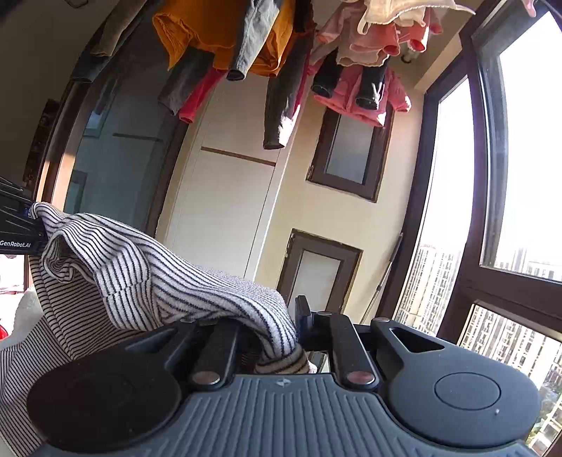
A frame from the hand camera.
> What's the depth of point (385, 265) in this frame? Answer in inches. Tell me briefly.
59.2 inches, roughly.
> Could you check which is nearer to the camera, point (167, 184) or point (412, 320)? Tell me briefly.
Should be point (412, 320).
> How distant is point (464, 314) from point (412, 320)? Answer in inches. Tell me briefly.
It's about 20.1 inches.
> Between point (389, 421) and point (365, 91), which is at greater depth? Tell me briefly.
It would be point (365, 91).
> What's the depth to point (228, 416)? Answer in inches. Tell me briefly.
1.8 inches or so.
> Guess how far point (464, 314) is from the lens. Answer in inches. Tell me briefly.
Approximately 29.9 inches.
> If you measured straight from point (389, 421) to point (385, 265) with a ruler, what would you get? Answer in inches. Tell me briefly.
The distance is about 62.3 inches.
